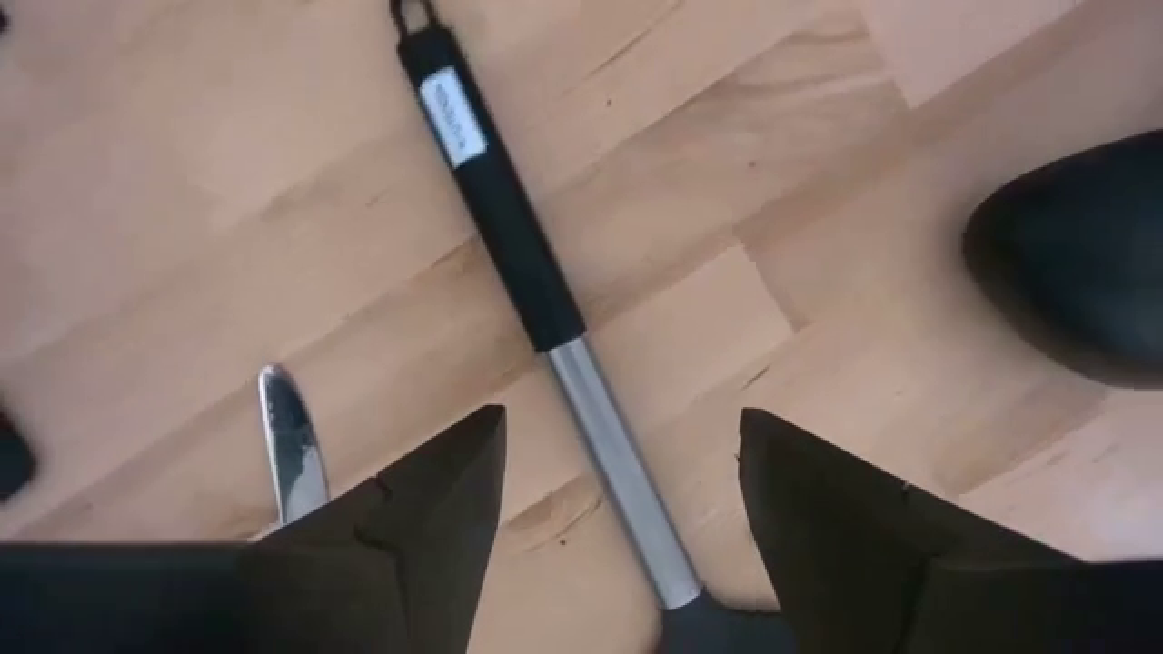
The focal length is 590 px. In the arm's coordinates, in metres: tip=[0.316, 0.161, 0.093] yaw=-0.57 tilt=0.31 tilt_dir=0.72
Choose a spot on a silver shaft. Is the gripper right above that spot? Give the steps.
Silver shaft: pixel (600, 418)
Where the gripper would land: (585, 371)
Error right in the image: about 0.004 m
Error up in the image: about -0.016 m
Image right, in the arm's axes = (cos(yaw), sin(yaw)) = (cos(-0.57), sin(-0.57)) = (0.842, -0.540)
Image up, in the arm's axes = (-sin(yaw), cos(yaw)) = (0.540, 0.842)
Move = error right * image right + error up * image up = 0.004 * (0.842, -0.540) + (-0.016) * (0.540, 0.842) = (-0.005, -0.016) m
Target = tip + move = (0.316, 0.161) + (-0.005, -0.016) = (0.311, 0.145) m
Length of the move = sqrt((-0.005)^2 + (-0.016)^2) = 0.017 m
Lined up (within 0.02 m)? 0.017 < 0.02, so yes
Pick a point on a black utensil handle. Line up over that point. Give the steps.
Black utensil handle: pixel (433, 62)
Where the gripper would land: (585, 371)
Error right in the image: about -0.048 m
Error up in the image: about 0.097 m
Image right, in the arm's axes = (cos(yaw), sin(yaw)) = (cos(-0.57), sin(-0.57)) = (0.842, -0.540)
Image up, in the arm's axes = (-sin(yaw), cos(yaw)) = (0.540, 0.842)
Move = error right * image right + error up * image up = -0.048 * (0.842, -0.540) + 0.097 * (0.540, 0.842) = (0.012, 0.108) m
Target = tip + move = (0.316, 0.161) + (0.012, 0.108) = (0.328, 0.269) m
Length of the move = sqrt(0.012^2 + 0.108^2) = 0.109 m
Lined up already (within 0.02 m)? 0.109 >= 0.02, so no
